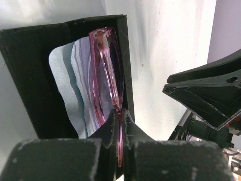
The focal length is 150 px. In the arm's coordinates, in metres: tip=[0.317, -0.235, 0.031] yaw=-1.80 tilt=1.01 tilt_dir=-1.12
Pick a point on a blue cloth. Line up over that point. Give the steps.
Blue cloth: at (64, 86)
Going straight down, the gripper lands at: (103, 103)
Offset right in the picture: about -0.050 m
Offset up in the picture: about 0.033 m
Picture right, in the arm's axes = (cos(yaw), sin(yaw)) = (cos(-1.80), sin(-1.80)) = (-0.227, -0.974)
Picture up, in the arm's axes = (-sin(yaw), cos(yaw)) = (0.974, -0.227)
Move = offset right * picture right + offset up * picture up = -0.050 * (-0.227, -0.974) + 0.033 * (0.974, -0.227) = (0.043, 0.041) m
Goal = tip + move = (0.317, -0.235) + (0.043, 0.041) = (0.360, -0.194) m
Distance to move = sqrt(0.043^2 + 0.041^2) = 0.059 m
Lined up before moving (within 0.02 m)? 0.059 >= 0.02, so no
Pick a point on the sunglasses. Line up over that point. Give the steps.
Sunglasses: at (107, 75)
Going straight down, the gripper lands at: (103, 103)
Offset right in the picture: about -0.017 m (as if seen from straight overhead; perspective puts the point's pixel right of the landing spot)
Offset up in the picture: about 0.037 m
Picture right, in the arm's axes = (cos(yaw), sin(yaw)) = (cos(-1.80), sin(-1.80)) = (-0.227, -0.974)
Picture up, in the arm's axes = (-sin(yaw), cos(yaw)) = (0.974, -0.227)
Move = offset right * picture right + offset up * picture up = -0.017 * (-0.227, -0.974) + 0.037 * (0.974, -0.227) = (0.040, 0.008) m
Goal = tip + move = (0.317, -0.235) + (0.040, 0.008) = (0.357, -0.227) m
Distance to move = sqrt(0.040^2 + 0.008^2) = 0.041 m
Lined up before moving (within 0.02 m)? 0.041 >= 0.02, so no
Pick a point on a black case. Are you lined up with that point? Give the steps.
Black case: at (30, 75)
Going straight down, the gripper lands at: (103, 103)
Offset right in the picture: about -0.070 m
Offset up in the picture: about 0.044 m
Picture right, in the arm's axes = (cos(yaw), sin(yaw)) = (cos(-1.80), sin(-1.80)) = (-0.227, -0.974)
Picture up, in the arm's axes = (-sin(yaw), cos(yaw)) = (0.974, -0.227)
Move = offset right * picture right + offset up * picture up = -0.070 * (-0.227, -0.974) + 0.044 * (0.974, -0.227) = (0.059, 0.058) m
Goal = tip + move = (0.317, -0.235) + (0.059, 0.058) = (0.376, -0.177) m
Distance to move = sqrt(0.059^2 + 0.058^2) = 0.083 m
Lined up (within 0.02 m)? 0.083 >= 0.02, so no
